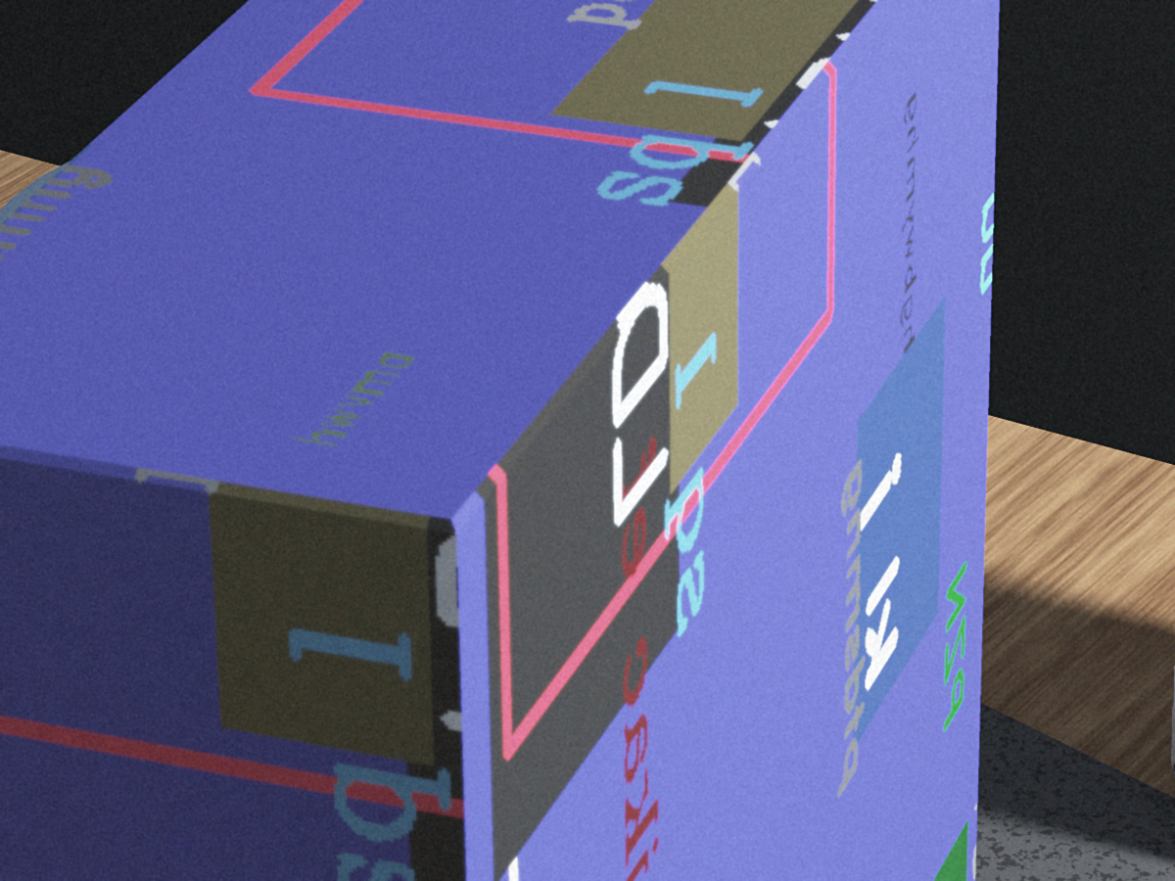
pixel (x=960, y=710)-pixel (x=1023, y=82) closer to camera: Pixel (x=960, y=710)
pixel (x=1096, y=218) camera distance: 117.2 cm
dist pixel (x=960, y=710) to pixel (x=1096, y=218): 60.5 cm
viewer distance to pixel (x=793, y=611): 50.4 cm
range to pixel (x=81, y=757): 43.0 cm
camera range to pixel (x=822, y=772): 52.4 cm
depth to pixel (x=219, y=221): 45.8 cm
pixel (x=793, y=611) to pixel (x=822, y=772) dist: 2.7 cm
